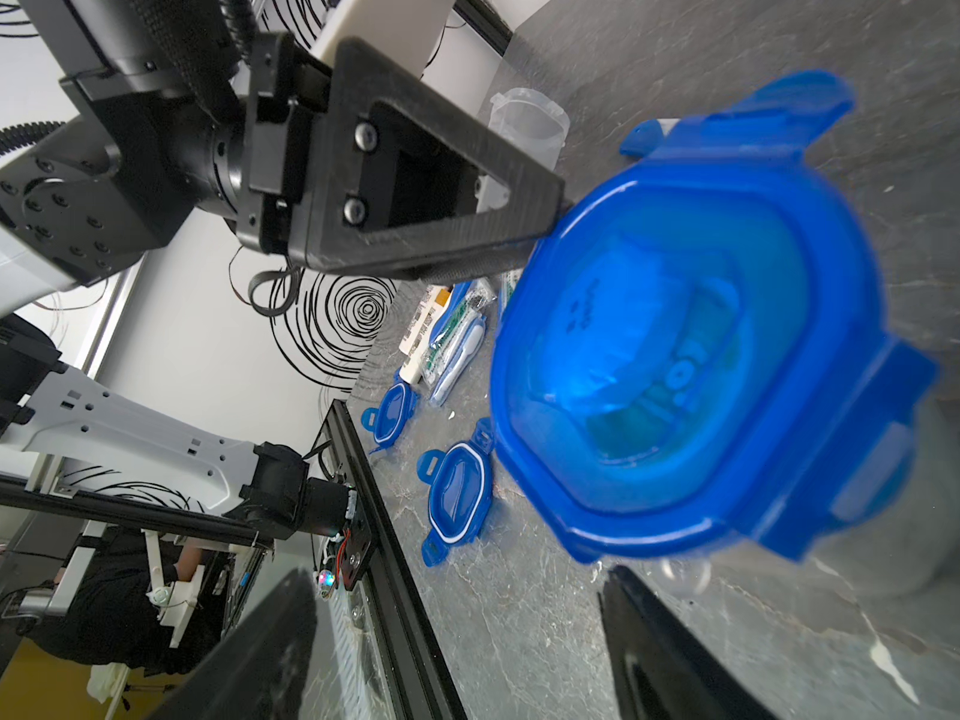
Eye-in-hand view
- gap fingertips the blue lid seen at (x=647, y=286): 3.0 inches
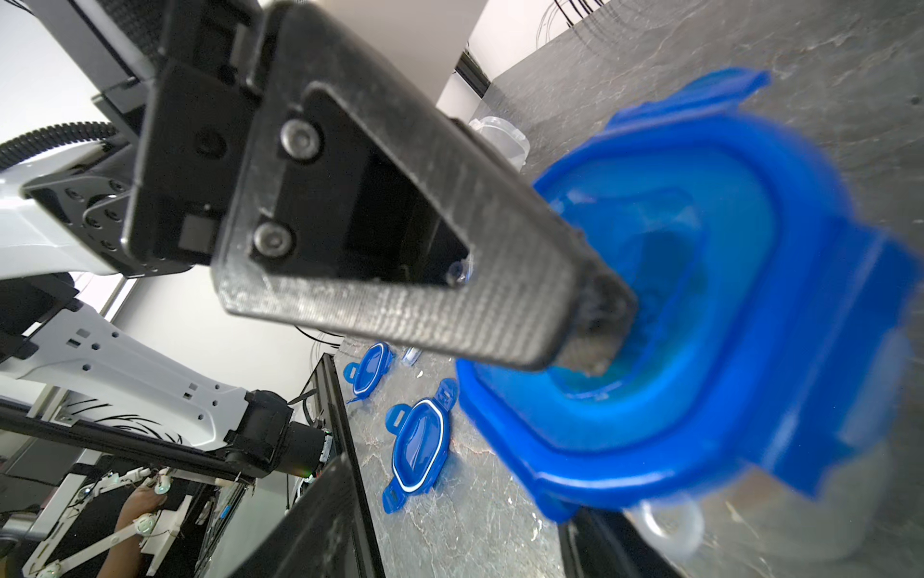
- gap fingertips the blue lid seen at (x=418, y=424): 10.6 inches
